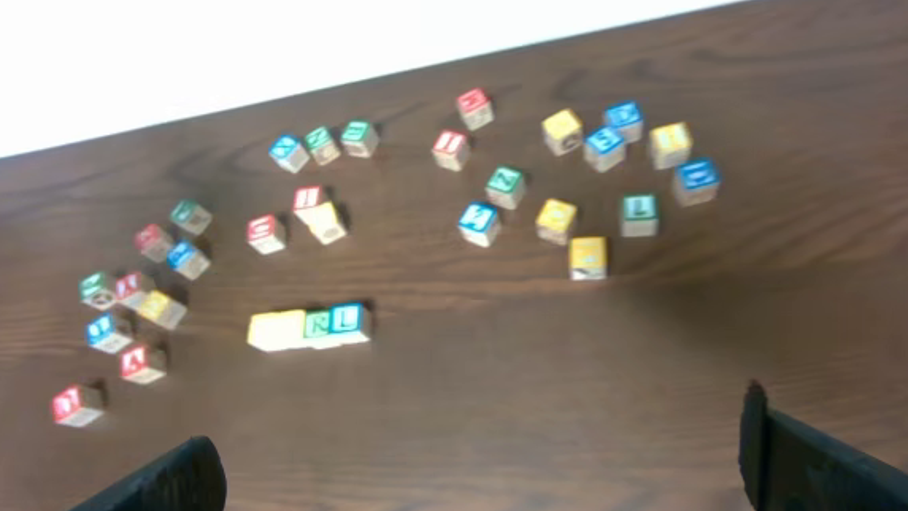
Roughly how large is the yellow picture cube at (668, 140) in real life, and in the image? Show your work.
True size: about 4.1 cm
Edge pixels: (665, 125), (675, 165)
Size in the image = sqrt((675 - 665)^2 + (165 - 125)^2) = 41 px
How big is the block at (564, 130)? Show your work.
True size: about 4.2 cm
Edge pixels: (544, 141), (580, 123)
Size in the image = sqrt((580 - 544)^2 + (141 - 123)^2) = 40 px
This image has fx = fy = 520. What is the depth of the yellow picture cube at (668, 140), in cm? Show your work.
Distance = focal length * true size / size in the image = 520 * 4.1 / 41 = 52.0 cm
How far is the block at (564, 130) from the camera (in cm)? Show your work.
Distance = focal length * true size / size in the image = 520 * 4.2 / 40 = 54.6 cm
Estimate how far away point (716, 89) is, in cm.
56.3
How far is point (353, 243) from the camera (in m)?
0.58
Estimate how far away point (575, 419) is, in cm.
44.9
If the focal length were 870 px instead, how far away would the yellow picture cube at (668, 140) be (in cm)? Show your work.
Distance = focal length * true size / size in the image = 870 * 4.1 / 41 = 87.0 cm
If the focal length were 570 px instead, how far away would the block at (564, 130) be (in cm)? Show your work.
Distance = focal length * true size / size in the image = 570 * 4.2 / 40 = 59.9 cm
